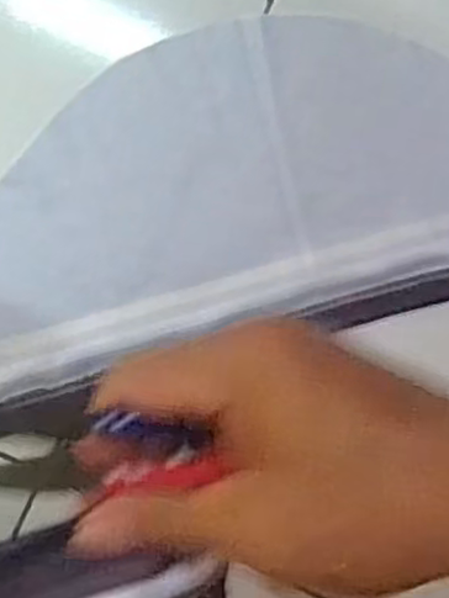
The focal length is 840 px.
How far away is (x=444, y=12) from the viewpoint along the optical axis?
53.7 centimetres

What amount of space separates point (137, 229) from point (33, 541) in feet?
0.917

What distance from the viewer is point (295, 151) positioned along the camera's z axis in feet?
1.708

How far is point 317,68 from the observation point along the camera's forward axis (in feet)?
1.713

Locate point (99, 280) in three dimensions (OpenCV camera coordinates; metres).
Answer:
(-0.075, -0.011, 0.501)

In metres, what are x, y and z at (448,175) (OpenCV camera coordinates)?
(0.142, -0.079, 0.528)

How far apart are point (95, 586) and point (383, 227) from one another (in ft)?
1.083

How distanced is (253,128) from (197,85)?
0.044 m

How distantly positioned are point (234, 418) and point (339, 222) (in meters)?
0.315

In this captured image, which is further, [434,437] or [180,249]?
[180,249]

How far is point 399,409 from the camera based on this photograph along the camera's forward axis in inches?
8.88

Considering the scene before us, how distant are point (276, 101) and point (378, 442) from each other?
34.6cm

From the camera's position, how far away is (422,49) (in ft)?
1.751

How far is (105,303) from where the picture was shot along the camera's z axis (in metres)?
0.501

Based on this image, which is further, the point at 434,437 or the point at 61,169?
the point at 61,169

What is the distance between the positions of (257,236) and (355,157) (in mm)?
82

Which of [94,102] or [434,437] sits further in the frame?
[94,102]

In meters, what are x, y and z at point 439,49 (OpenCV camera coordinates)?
(0.140, -0.162, 0.536)

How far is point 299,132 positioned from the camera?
0.521m

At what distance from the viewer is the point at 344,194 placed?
0.523 m

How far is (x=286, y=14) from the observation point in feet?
1.711
